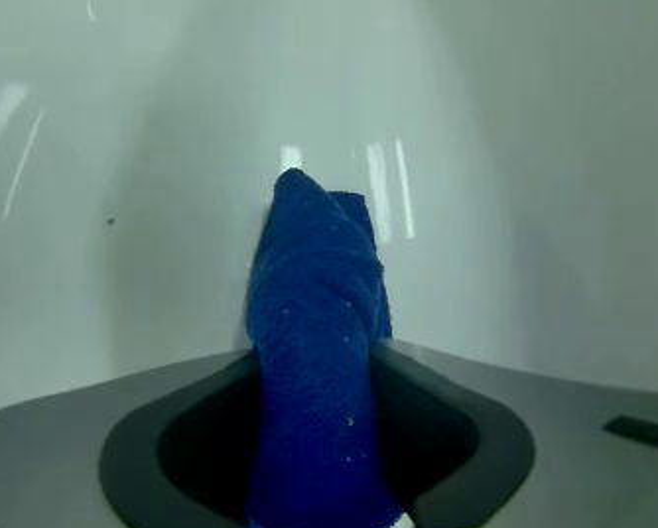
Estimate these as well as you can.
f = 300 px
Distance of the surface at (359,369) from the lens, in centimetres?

9.2

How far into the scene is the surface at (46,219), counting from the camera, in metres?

0.103

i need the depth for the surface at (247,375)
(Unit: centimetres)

8.3

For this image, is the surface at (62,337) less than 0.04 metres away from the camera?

no

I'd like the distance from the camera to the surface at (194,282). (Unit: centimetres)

11.9

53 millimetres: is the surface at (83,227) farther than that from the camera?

yes

